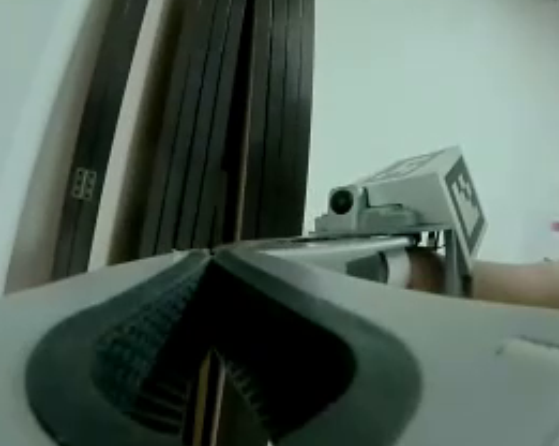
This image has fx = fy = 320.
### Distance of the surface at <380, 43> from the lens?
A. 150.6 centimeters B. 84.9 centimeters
A

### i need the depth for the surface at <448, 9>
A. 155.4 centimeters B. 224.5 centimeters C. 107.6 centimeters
A

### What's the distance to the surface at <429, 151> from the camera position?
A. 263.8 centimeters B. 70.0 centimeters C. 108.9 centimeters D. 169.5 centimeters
D

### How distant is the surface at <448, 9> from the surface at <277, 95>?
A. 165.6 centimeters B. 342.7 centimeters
A

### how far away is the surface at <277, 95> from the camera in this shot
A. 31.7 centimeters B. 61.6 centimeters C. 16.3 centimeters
B

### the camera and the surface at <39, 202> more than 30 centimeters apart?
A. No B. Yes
B

